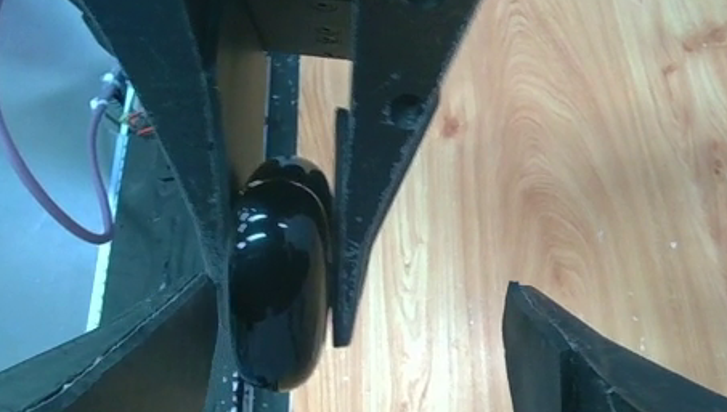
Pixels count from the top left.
Camera-to-surface at (341,279) range?
a. 30.1 cm
b. 16.9 cm
Answer: b. 16.9 cm
I need to know which of the surface at (564,7) and the surface at (175,302) is farther from the camera.
a. the surface at (175,302)
b. the surface at (564,7)
Answer: b. the surface at (564,7)
What distance separates the surface at (283,37) from the camera?
a. 10.4 cm
b. 17.6 cm
Answer: b. 17.6 cm
If you measured from the camera, would the surface at (578,353) or the surface at (565,138) be closer?
a. the surface at (578,353)
b. the surface at (565,138)
Answer: a. the surface at (578,353)
Please estimate how far the surface at (341,279) lies from the surface at (565,138).
a. 29.8 cm
b. 44.1 cm
Answer: a. 29.8 cm
